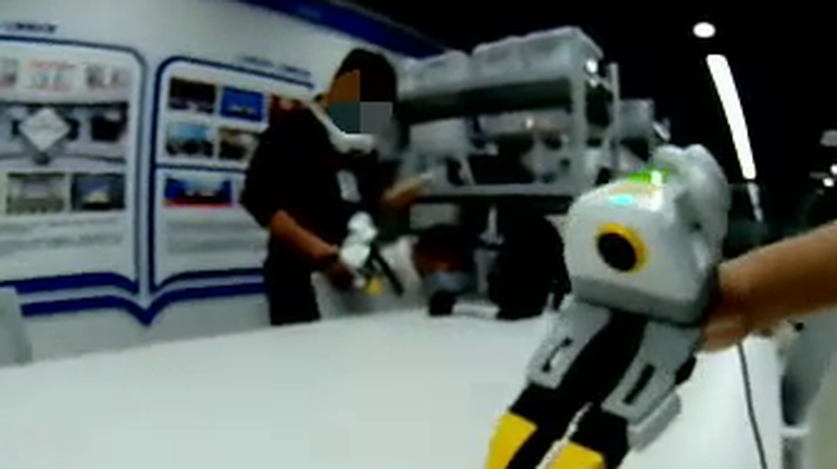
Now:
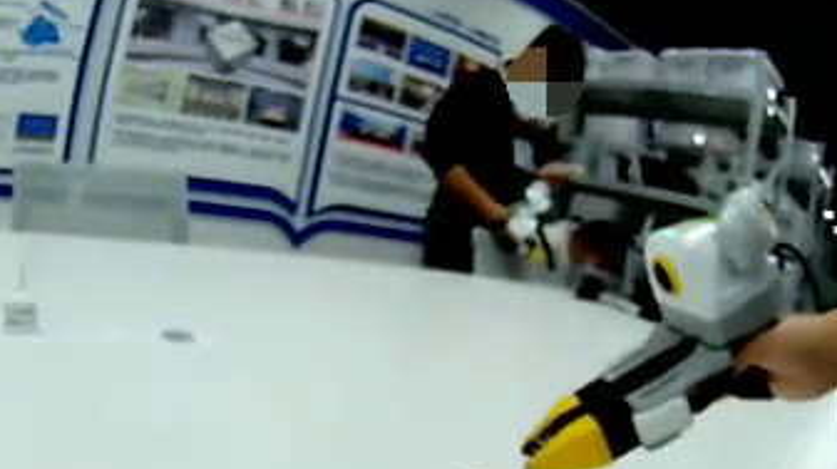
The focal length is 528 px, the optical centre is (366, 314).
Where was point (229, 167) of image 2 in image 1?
[63, 260]
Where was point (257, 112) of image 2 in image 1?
[81, 198]
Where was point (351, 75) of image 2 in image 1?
[167, 140]
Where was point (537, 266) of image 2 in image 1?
[380, 295]
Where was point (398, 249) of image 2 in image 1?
[243, 305]
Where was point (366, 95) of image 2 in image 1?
[185, 157]
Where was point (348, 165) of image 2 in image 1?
[180, 230]
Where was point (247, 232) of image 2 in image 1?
[93, 324]
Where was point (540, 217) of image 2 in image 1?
[370, 243]
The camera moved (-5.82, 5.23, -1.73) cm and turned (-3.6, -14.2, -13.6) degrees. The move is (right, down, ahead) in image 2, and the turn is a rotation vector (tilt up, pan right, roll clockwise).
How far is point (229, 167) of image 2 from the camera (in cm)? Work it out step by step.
In image 1: (63, 260)
Lens distortion: too large to triangulate
Estimated depth: about 217.4 cm
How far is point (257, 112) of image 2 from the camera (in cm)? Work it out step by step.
In image 1: (81, 198)
Lens distortion: too large to triangulate
Estimated depth: about 214.5 cm
